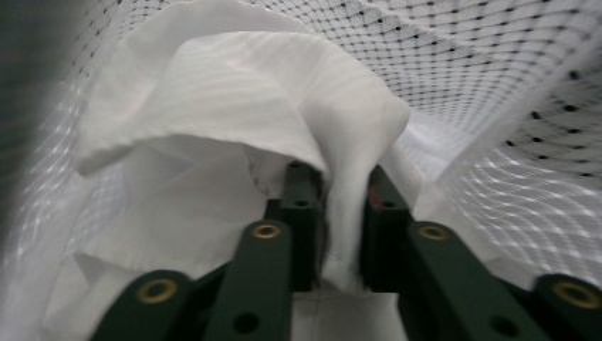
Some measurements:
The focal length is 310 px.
**Question:** Guess how far the point at (x=313, y=68) is from the lens. Measure in inches. Tell me briefly.
**Answer:** Approximately 4.4 in.

**Question:** Need the farther of the white cloth at (x=234, y=120) and the point at (x=305, y=246) from the camera. Tell me briefly.
**Answer:** The white cloth at (x=234, y=120) is further.

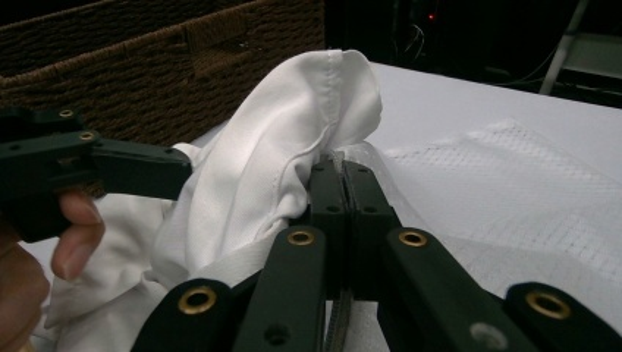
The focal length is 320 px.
**Question:** Guess how far the point at (x=307, y=122) is from the lens. Measure in inches. Tell me briefly.
**Answer:** Approximately 4.8 in.

**Question:** Need the farther of the white cloth at (x=294, y=147) and the wicker basket at (x=169, y=66) from the camera. Tell me briefly.
**Answer:** The wicker basket is further.

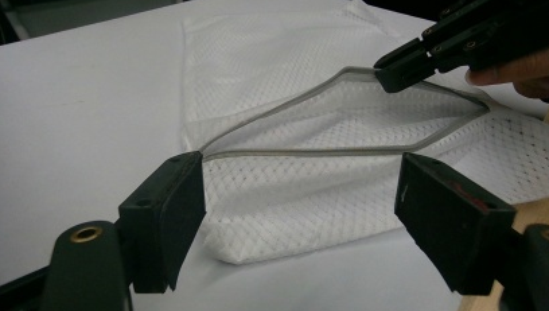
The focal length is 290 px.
**Question:** Guess how far the bag at (x=289, y=198) is from the lens. Measure in inches. Tell me briefly.
**Answer:** Approximately 7.2 in.

**Question:** Need the farther of the point at (x=390, y=85) and the point at (x=4, y=31) from the camera. Tell me briefly.
**Answer:** The point at (x=4, y=31) is further.

